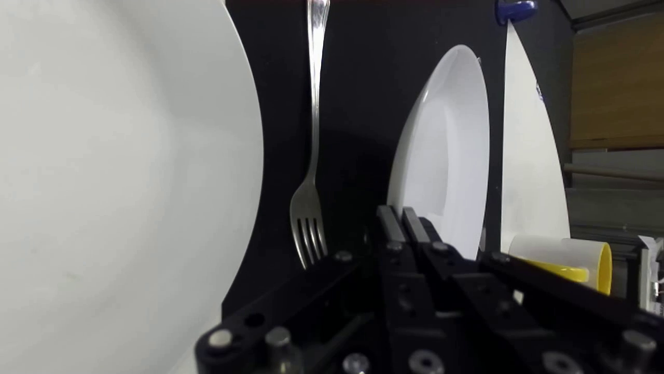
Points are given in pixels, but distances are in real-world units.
The segment joining the spot at pixel (262, 51) and the spot at pixel (141, 225) has a length of 0.115 m.
Relative to the camera, the spot at pixel (141, 225) sits at a depth of 0.154 m.
Between the spot at pixel (450, 354) and the spot at pixel (262, 51), the one closer to the camera is the spot at pixel (450, 354).
Judging by eye, the spot at pixel (645, 190) is 2.707 m from the camera.
Between the spot at pixel (273, 346) and the spot at pixel (506, 135), the lens is nearest to the spot at pixel (273, 346).
